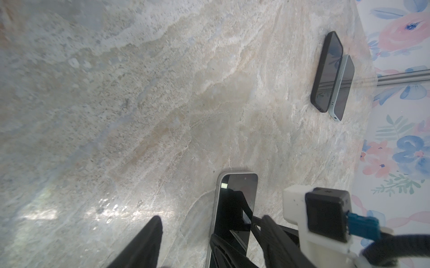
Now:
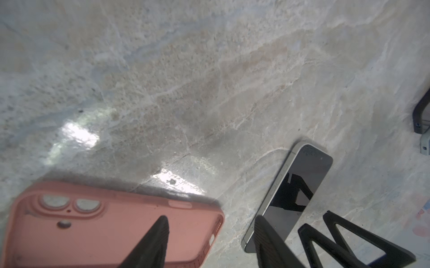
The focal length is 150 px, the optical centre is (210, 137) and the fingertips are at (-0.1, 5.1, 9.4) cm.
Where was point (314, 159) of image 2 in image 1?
[238, 181]
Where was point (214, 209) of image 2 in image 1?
out of view
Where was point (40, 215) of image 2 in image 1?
out of view
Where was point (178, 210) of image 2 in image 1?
out of view
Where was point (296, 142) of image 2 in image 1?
[216, 180]
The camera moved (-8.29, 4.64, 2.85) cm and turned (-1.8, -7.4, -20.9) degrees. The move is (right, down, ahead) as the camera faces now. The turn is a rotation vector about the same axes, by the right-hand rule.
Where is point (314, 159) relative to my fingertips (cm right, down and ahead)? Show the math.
Same point in image 1: (238, 181)
Lens distortion: small
Corrected for the turn = (238, 181) rotated by (1.8, 7.4, 20.9) degrees = (241, 188)
Parallax in x = 241 − 314 = -73 px
Pixels from centre = 241 − 210 = 31 px
Depth = (focal length × move right − pixels from centre × move ahead) ÷ parallax = (150 × (-8.29) − 31 × 2.85) ÷ (-73) = (-1243.5 − 88.35) ÷ (-73) = -1331.85 ÷ (-73) = 18.2 cm
Right of the camera = (x − centre x) × depth ÷ focal length = (314 − 210) × 18.2 ÷ 150 = 12.6 cm
Down from the camera = (y − centre y) × depth ÷ focal length = (159 − 137) × 18.2 ÷ 150 = 2.7 cm
From the fingertips = (right, down, depth) − fingertips = (12.6, 2.7, 18.2) − (-0.1, 5.1, 9.4) = (12.7, -2.4, 8.8) cm
If I closed now, would that point be between the fingertips? no
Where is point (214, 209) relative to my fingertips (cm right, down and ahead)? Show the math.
Same point in image 1: out of view, so can't triangulate
Depth by eye ≈ 14.6 cm
Right of the camera ≈ 0.3 cm
Down from the camera ≈ 6.6 cm
From the fingertips = (right, down, depth) − fingertips = (0.3, 6.6, 14.6) − (-0.1, 5.1, 9.4) = (0.4, 1.5, 5.2) cm
If I closed now, would that point be between the fingertips? no
